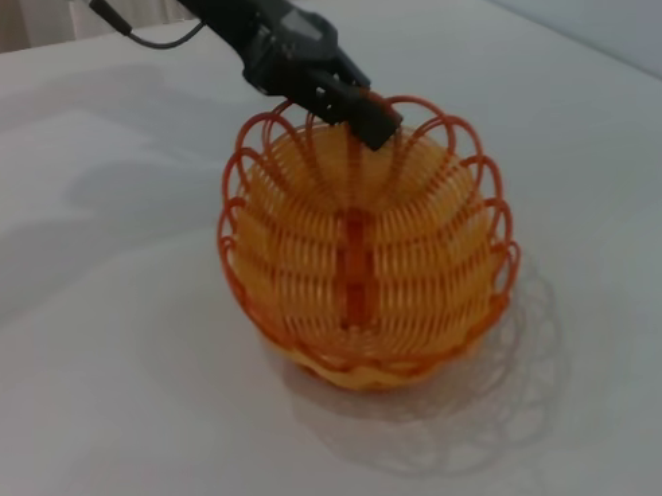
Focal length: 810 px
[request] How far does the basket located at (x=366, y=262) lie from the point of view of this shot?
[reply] 0.350m
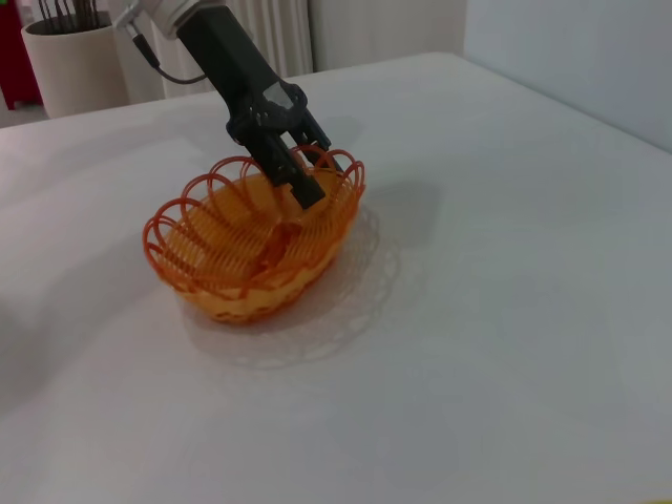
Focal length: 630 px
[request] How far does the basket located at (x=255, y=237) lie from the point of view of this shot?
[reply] 0.419m
